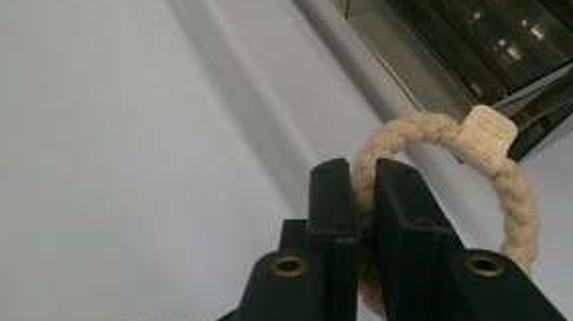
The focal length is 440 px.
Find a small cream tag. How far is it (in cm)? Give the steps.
Pixel: (488, 133)
Opposite edges: (469, 163), (501, 115)
Size in pixels = √((501 − 469)² + (163 − 115)²) = 58 px
Physical size ≈ 1.3 cm
Depth = focal length × physical size ÷ size in pixels = 440 × 1.3 ÷ 58 = 9.9 cm
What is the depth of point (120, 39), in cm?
24.6
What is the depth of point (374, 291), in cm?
8.7
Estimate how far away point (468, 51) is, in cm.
23.8
